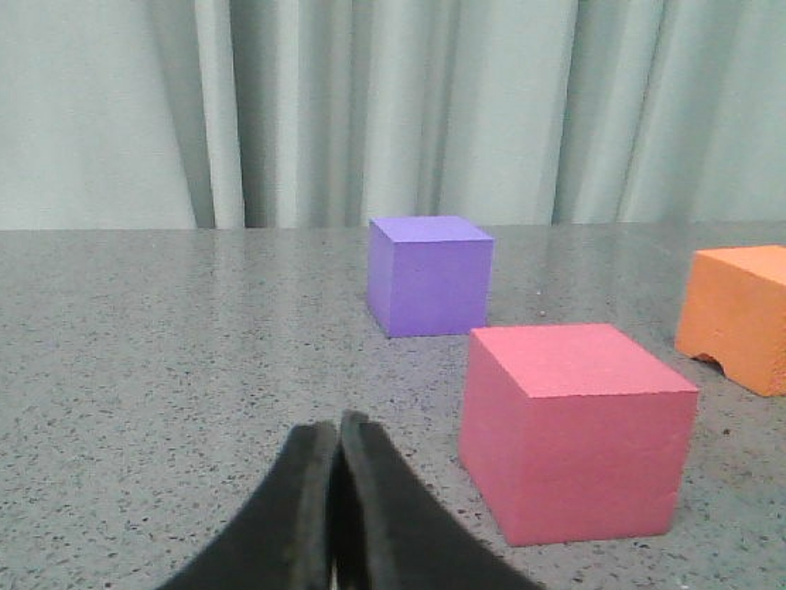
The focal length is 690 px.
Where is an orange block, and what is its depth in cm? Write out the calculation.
Position in the image: (734, 307)
Edge pixels: (730, 248), (730, 378)
Size in the image = 378 − 248 = 130 px
True size ≈ 7.1 cm
Distance = focal length × true size / size in the image = 690 × 7.1 / 130 = 37.7 cm
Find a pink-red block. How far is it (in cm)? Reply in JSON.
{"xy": [577, 430], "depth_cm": 23.0}
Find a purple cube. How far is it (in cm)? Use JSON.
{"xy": [429, 262], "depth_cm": 39.9}
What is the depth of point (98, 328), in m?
0.417
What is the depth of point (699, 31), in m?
0.654
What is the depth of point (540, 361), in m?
0.248
